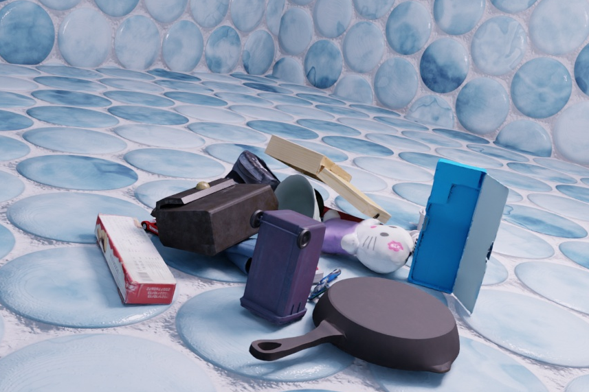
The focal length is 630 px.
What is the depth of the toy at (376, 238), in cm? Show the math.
Edge pixels: (323, 220), (415, 245)
Real size across the line of sight ≈ 18.8 cm
Apparent size = √((415 - 323)² + (245 - 220)²) = 95 px
Depth = focal length × real size / apparent size = 630 × 18.8 / 95 = 124.7 cm
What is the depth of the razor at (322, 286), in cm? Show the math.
Edge pixels: (337, 268), (308, 300)
Real size across the line of sight ≈ 7.6 cm
Apparent size = √((337 - 308)² + (300 - 268)²) = 43 px
Depth = focal length × real size / apparent size = 630 × 7.6 / 43 = 111.3 cm
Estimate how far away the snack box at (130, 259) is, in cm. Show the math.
Edge pixels: (116, 215), (154, 304)
Real size across the line of sight ≈ 16.1 cm
Apparent size = √((154 - 116)² + (304 - 215)²) = 97 px
Depth = focal length × real size / apparent size = 630 × 16.1 / 97 = 104.6 cm
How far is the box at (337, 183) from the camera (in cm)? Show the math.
Edge pixels: (269, 140), (390, 216)
Real size across the line of sight ≈ 31.0 cm
Apparent size = √((390 - 269)² + (216 - 140)²) = 143 px
Depth = focal length × real size / apparent size = 630 × 31.0 / 143 = 136.6 cm
